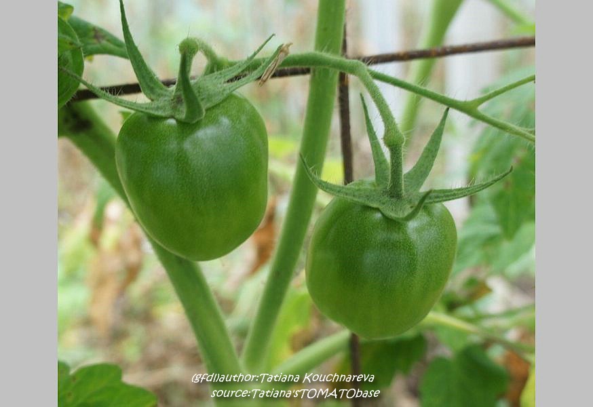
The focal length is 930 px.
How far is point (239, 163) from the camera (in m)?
0.288
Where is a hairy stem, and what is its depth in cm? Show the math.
Pixel: (174, 265)
Edge pixels: (70, 104), (237, 371)
Apparent size = √((237 − 70)² + (371 − 104)²) = 315 px
Actual size ≈ 12.4 cm
Depth = focal length × actual size / apparent size = 930 × 12.4 / 315 = 36.6 cm
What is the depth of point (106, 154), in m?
0.366
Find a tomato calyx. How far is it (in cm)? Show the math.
Pixel: (410, 180)
Edge pixels: (313, 182), (512, 168)
Apparent size = √((512 − 313)² + (182 − 168)²) = 199 px
Actual size ≈ 6.5 cm
Depth = focal length × actual size / apparent size = 930 × 6.5 / 199 = 30.4 cm
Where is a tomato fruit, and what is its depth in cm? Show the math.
Pixel: (197, 178)
Edge pixels: (119, 176), (266, 178)
Apparent size = √((266 − 119)² + (178 − 176)²) = 147 px
Actual size ≈ 4.6 cm
Depth = focal length × actual size / apparent size = 930 × 4.6 / 147 = 29.1 cm
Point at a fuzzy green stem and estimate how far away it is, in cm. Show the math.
Pixel: (408, 87)
Edge pixels: (258, 59), (532, 132)
Apparent size = √((532 − 258)² + (132 − 59)²) = 284 px
Actual size ≈ 9.5 cm
Depth = focal length × actual size / apparent size = 930 × 9.5 / 284 = 31.1 cm
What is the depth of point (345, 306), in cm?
30.7
